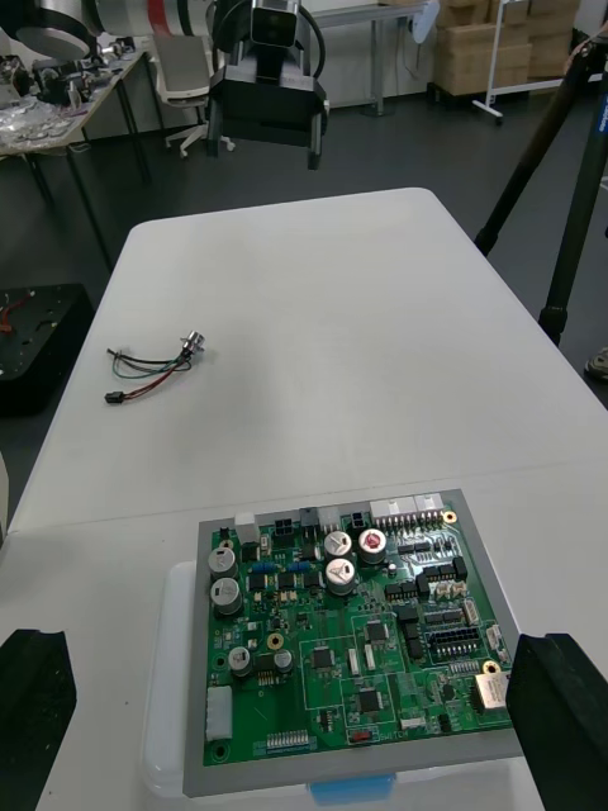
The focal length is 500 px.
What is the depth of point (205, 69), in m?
3.832
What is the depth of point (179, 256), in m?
1.054
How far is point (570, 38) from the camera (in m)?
4.254
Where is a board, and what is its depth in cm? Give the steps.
Position in the image: (421, 638)
Edge pixels: (208, 645), (492, 608)
Size in pixels = √((492 − 208)² + (645 − 608)²) = 286 px
True size ≈ 17.2 cm
Distance = focal length × true size / size in pixels = 500 × 17.2 / 286 = 30.1 cm
